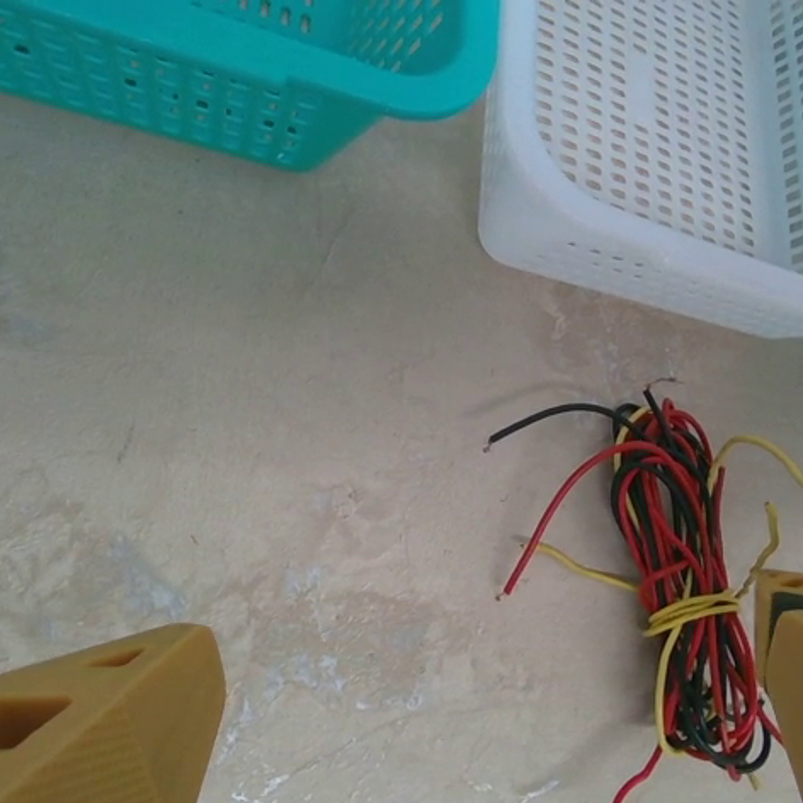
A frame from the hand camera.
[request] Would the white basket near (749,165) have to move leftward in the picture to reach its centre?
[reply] yes
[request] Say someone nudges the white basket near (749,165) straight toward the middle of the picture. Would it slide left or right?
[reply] left
